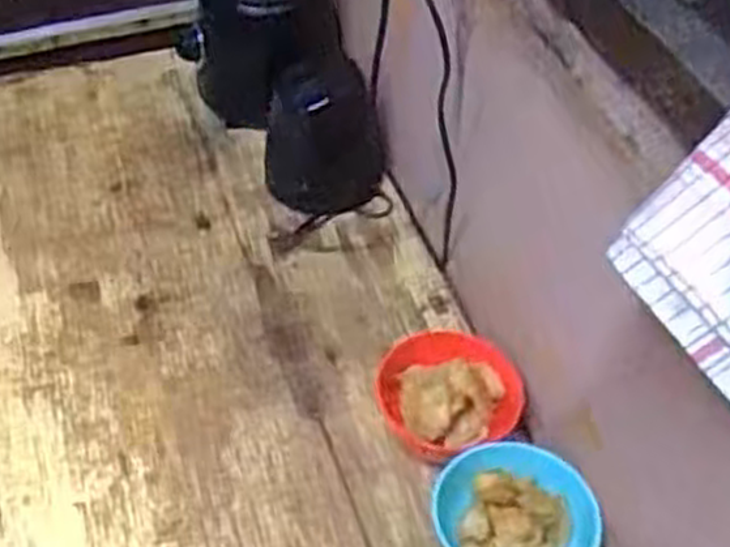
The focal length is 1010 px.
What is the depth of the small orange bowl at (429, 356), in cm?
79.5
